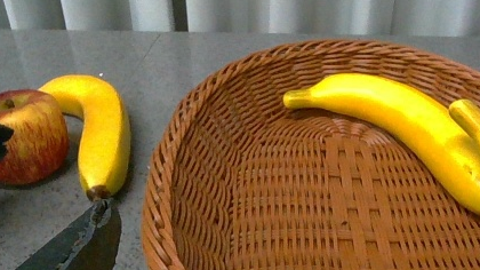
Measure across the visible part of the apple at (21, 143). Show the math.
True size ≈ 7.2 cm
Endpoints: (12, 91), (29, 183)
Size in the image = √((29 − 12)² + (183 − 91)²) = 94 px
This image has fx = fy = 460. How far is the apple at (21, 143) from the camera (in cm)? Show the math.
Depth = focal length × true size / size in the image = 460 × 7.2 / 94 = 35.2 cm
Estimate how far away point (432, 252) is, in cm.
27.9
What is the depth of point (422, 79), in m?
0.40
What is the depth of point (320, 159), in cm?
36.0
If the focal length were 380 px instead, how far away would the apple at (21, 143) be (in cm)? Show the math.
Depth = focal length × true size / size in the image = 380 × 7.2 / 94 = 29.1 cm
